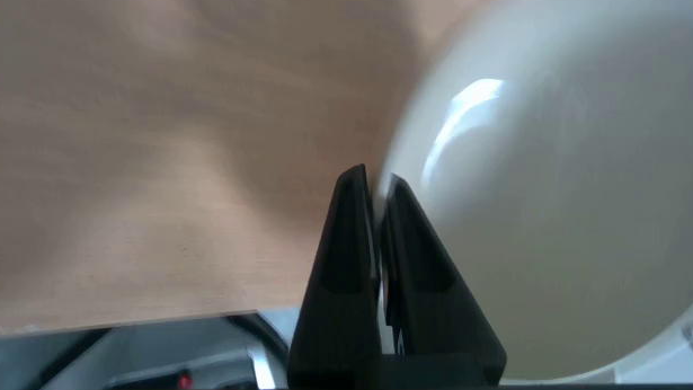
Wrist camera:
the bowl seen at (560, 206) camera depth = 5.9 in
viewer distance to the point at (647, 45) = 4.9 in
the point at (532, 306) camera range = 5.8 in
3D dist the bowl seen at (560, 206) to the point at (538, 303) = 1.6 in
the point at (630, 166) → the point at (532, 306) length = 2.7 in
